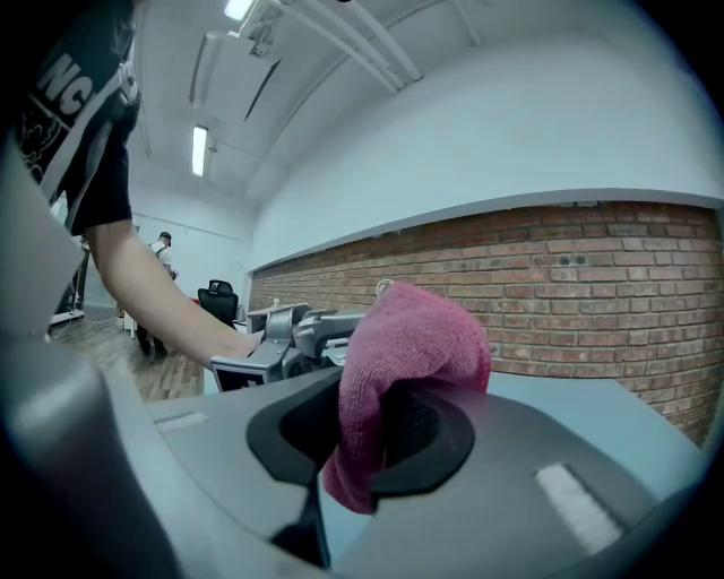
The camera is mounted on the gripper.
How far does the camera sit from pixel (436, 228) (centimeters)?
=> 80.3cm.
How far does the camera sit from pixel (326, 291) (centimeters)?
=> 134.3cm.
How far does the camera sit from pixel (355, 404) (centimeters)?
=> 7.6cm.
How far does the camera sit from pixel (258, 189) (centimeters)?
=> 294.3cm.
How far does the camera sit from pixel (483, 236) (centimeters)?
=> 64.4cm.
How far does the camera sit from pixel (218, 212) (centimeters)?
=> 283.7cm.
